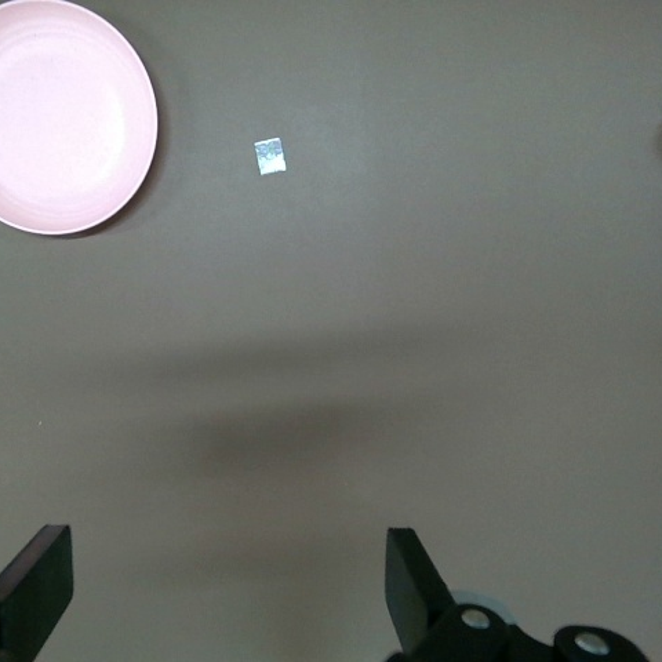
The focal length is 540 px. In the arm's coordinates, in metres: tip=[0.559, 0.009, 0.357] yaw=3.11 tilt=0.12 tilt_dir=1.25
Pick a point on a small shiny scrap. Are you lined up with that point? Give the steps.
Small shiny scrap: pixel (268, 156)
Going straight down, the gripper lands at: (266, 325)
Error right in the picture ≈ 0.004 m
Error up in the picture ≈ 0.158 m
Picture right, in the arm's axes = (cos(yaw), sin(yaw)) = (cos(3.11), sin(3.11)) = (-1.000, 0.032)
Picture up, in the arm's axes = (-sin(yaw), cos(yaw)) = (-0.032, -1.000)
Move = error right × picture right + error up × picture up = 0.004 × (-1.000, 0.032) + 0.158 × (-0.032, -1.000) = (-0.009, -0.158) m
Goal = tip + move = (0.559, 0.009) + (-0.009, -0.158) = (0.550, -0.149) m
Distance to move = √((-0.009)² + (-0.158)²) = 0.158 m
Lined up (within 0.02 m)? 0.158 ≥ 0.02, so no
